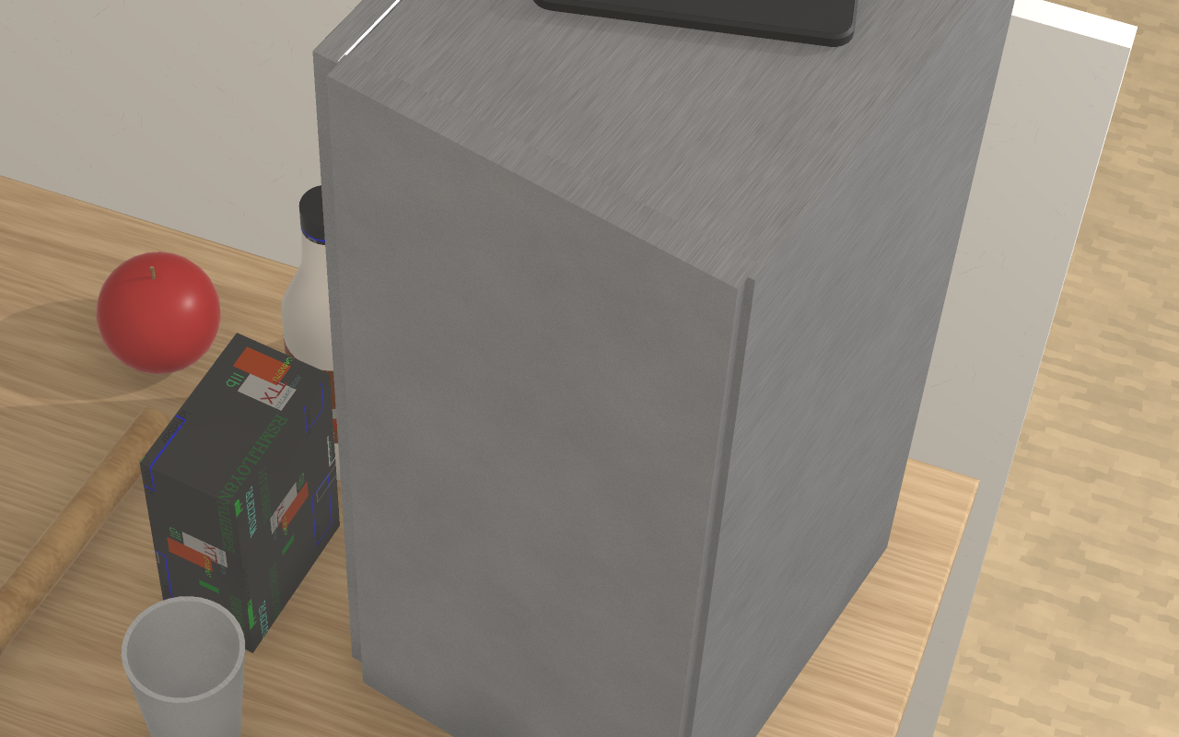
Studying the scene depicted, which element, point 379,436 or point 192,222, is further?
point 192,222

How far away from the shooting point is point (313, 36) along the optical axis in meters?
1.947

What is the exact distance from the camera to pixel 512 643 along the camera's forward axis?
145.1 cm

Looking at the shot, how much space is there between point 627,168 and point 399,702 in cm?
53.7

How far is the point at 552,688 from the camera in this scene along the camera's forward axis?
1.462 meters

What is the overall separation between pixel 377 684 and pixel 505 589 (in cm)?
20.6

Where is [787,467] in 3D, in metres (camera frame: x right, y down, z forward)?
(0.097, 0.049, 1.326)

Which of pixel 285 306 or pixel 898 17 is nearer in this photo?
pixel 898 17

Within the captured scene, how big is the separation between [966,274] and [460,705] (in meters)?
0.557

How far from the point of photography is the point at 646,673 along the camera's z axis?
138.9cm

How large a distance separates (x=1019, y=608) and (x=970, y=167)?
4.384 ft

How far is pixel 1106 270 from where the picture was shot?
2898 mm

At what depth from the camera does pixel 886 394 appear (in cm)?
145.1

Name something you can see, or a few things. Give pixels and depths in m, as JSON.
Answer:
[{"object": "box", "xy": [245, 485], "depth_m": 1.486}]

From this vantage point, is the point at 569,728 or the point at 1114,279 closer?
the point at 569,728

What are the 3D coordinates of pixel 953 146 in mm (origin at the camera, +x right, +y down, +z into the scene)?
(177, -108, 1313)

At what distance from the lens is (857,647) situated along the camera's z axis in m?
1.624

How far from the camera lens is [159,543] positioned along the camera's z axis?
1555 millimetres
